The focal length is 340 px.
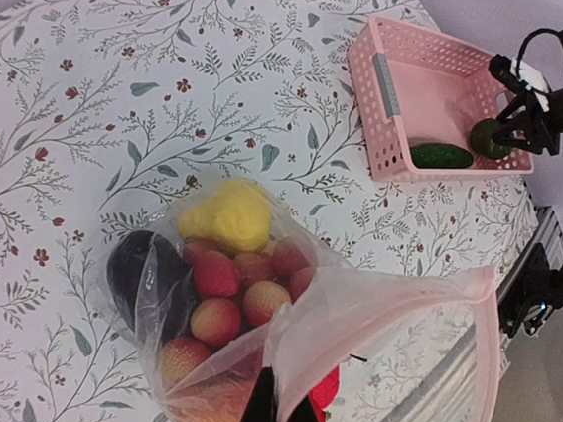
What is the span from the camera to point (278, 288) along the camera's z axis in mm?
245

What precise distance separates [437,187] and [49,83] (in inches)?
20.27

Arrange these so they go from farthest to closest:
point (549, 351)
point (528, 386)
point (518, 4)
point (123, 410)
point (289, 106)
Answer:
1. point (549, 351)
2. point (528, 386)
3. point (518, 4)
4. point (289, 106)
5. point (123, 410)

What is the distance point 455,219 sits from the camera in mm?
453

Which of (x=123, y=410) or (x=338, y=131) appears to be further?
(x=338, y=131)

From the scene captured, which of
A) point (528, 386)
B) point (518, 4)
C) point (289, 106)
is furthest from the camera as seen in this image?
point (528, 386)

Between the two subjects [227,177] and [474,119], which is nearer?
[227,177]

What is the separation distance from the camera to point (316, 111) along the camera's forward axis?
0.400m

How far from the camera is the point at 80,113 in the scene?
304 mm

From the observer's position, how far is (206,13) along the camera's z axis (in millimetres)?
372

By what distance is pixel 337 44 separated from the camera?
1.417 feet

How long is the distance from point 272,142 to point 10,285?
0.321 meters

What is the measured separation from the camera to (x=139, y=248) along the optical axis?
0.275m

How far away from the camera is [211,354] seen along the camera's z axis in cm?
21.0

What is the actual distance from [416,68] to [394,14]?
0.367 ft

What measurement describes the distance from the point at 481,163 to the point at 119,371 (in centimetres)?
56.8

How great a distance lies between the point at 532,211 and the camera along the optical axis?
544 mm

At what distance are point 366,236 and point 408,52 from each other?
282 millimetres

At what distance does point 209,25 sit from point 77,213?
10.63 inches

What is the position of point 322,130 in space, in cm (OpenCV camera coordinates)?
(4.9, -9.7, 39.8)

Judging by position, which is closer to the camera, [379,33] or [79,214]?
[79,214]

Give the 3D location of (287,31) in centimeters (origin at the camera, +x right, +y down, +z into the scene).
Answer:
(0.8, -23.9, 40.8)

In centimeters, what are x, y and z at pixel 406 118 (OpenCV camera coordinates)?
(17.8, -13.1, 44.6)
